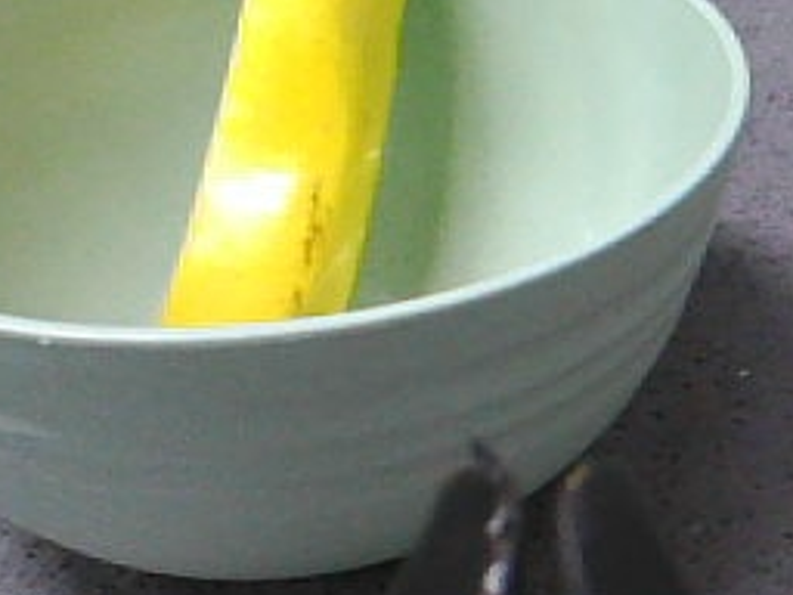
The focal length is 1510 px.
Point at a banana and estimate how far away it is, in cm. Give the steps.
Position in the image: (277, 230)
Endpoints: (233, 55), (393, 94)
Apparent size = sqrt((393 - 233)^2 + (94 - 55)^2) = 165 px
Physical size: about 3.8 cm
Depth = focal length * physical size / apparent size = 1510 * 3.8 / 165 = 34.8 cm
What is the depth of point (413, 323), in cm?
23.6
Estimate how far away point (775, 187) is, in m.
0.457
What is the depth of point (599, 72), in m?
0.370
